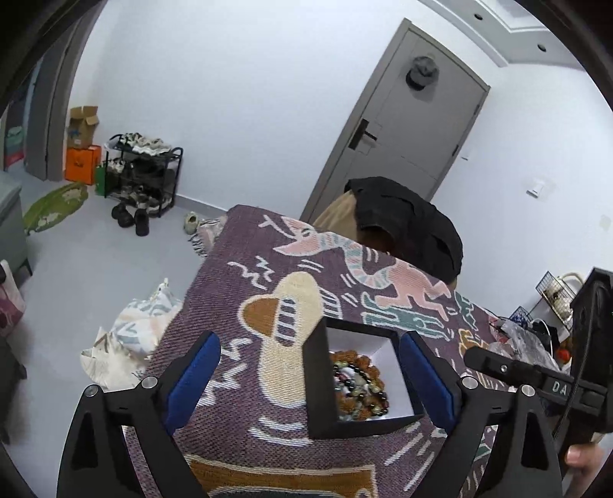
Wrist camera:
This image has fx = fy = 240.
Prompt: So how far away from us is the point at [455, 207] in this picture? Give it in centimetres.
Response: 138.7

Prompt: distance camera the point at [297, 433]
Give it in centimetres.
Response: 18.1

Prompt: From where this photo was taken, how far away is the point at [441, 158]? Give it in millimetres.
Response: 1477

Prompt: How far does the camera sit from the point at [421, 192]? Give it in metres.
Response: 1.657

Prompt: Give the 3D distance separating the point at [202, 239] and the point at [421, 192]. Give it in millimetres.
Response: 1742

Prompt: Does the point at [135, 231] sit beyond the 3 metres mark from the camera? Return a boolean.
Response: false

